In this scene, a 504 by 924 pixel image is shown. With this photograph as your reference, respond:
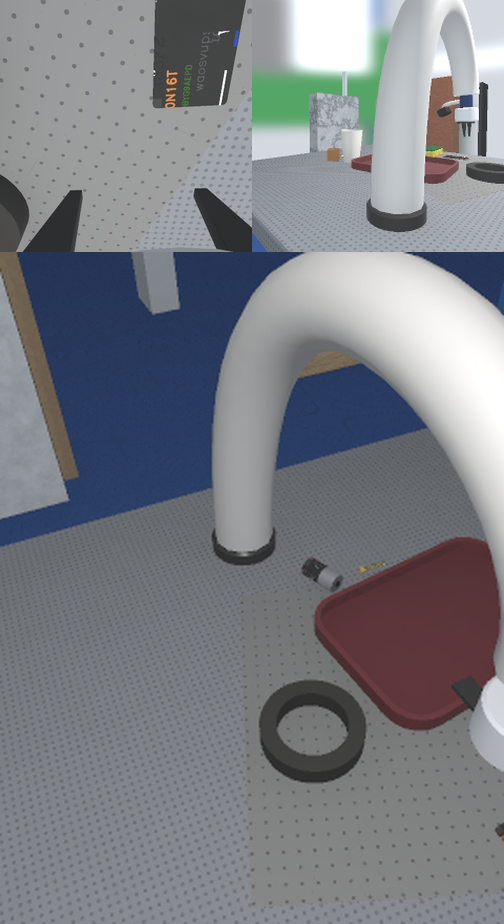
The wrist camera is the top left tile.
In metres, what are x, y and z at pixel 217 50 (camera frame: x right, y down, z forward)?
(0.060, -0.050, 0.152)

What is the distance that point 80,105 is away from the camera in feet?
0.543

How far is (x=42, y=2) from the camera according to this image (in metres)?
0.134

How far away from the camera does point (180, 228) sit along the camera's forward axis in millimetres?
233

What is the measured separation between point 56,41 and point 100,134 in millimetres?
74

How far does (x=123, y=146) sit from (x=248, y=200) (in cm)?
13.2

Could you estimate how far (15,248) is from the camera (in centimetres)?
20.1

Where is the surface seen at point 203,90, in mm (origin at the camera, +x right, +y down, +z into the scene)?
(55, -25, 164)

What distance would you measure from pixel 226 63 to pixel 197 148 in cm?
6.9

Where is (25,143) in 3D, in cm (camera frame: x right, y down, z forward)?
(-8.2, 1.4, 17.8)

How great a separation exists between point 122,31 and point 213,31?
57 mm

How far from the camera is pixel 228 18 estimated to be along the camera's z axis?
14.3 cm

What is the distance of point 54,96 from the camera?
0.529 feet

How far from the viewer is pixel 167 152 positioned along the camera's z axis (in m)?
0.189

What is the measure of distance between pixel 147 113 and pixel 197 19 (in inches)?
2.73

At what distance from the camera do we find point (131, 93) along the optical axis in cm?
16.3

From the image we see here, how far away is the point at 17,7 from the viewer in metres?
0.134
